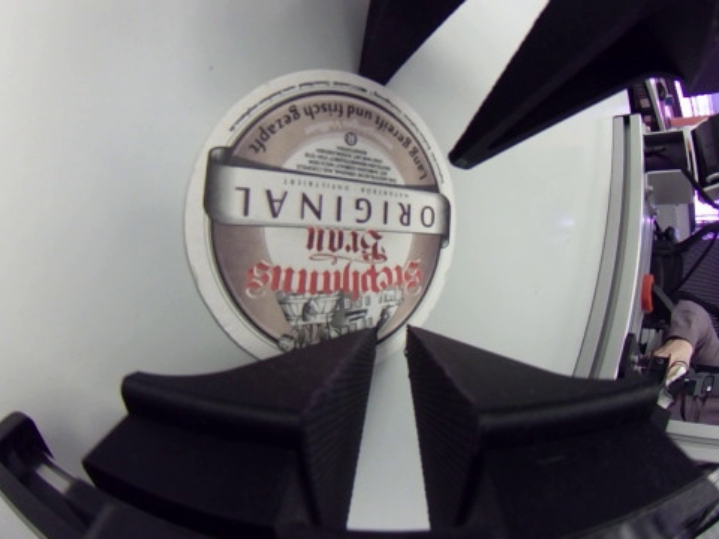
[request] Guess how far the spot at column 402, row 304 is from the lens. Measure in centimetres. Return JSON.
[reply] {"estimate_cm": 15.4}
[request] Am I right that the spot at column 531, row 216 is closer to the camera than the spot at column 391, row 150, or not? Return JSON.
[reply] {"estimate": false}
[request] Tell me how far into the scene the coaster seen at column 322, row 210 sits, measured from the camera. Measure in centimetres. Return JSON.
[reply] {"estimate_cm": 13.0}
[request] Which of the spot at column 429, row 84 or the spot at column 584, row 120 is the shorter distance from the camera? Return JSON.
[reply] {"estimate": "spot at column 429, row 84"}
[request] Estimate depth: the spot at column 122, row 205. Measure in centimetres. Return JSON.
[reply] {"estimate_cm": 7.5}
